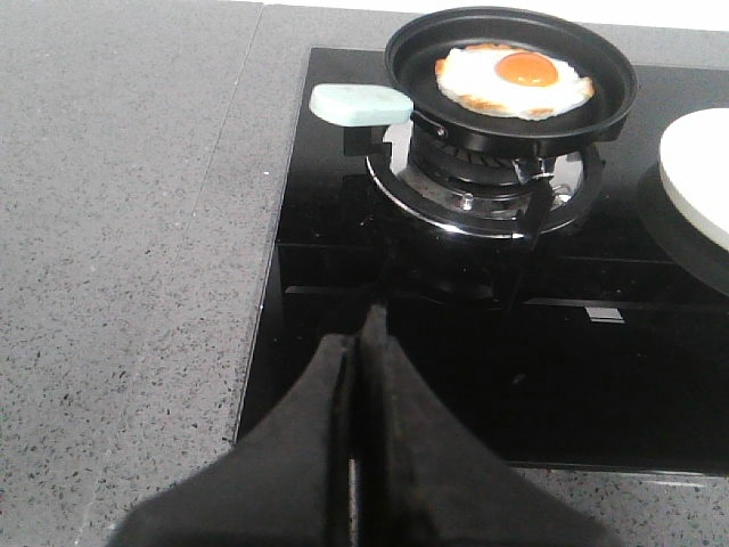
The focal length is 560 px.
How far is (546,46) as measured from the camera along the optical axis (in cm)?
42.0

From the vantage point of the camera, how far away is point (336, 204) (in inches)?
15.72

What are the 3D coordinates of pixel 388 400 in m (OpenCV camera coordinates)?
(0.004, 0.025, 0.091)

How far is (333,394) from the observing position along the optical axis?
3.70 inches

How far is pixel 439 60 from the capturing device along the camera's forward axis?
402 millimetres

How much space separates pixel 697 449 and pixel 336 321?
19.8cm

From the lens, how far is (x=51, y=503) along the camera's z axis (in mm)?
256

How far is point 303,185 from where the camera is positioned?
0.413 metres

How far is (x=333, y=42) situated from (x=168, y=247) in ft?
1.017

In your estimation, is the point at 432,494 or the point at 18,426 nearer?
the point at 432,494

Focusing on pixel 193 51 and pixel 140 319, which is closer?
pixel 140 319

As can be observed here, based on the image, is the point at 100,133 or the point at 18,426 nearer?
the point at 18,426

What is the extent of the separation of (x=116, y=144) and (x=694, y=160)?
0.454 meters

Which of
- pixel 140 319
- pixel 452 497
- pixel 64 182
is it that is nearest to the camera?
pixel 452 497

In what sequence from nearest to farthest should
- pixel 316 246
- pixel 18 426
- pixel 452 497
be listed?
pixel 452 497 → pixel 18 426 → pixel 316 246

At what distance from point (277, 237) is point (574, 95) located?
0.731ft

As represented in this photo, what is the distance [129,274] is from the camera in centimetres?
35.1

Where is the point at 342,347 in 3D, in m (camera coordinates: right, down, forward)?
(-0.005, 0.021, 0.117)

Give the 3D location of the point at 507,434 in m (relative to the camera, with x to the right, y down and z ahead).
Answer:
(0.072, 0.094, 0.284)

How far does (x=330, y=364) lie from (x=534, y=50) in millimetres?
381

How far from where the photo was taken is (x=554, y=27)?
41.7cm

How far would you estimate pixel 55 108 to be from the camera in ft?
1.543

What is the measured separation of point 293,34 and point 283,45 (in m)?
0.025
